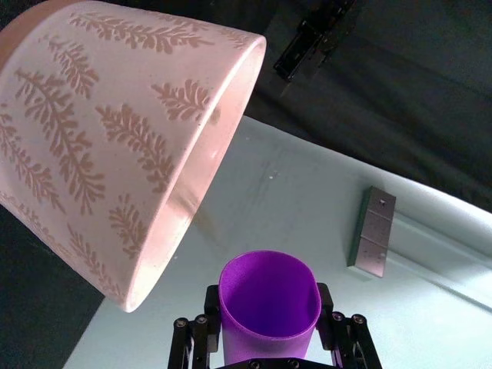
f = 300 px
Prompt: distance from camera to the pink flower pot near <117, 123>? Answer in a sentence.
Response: I'd say 83 mm.

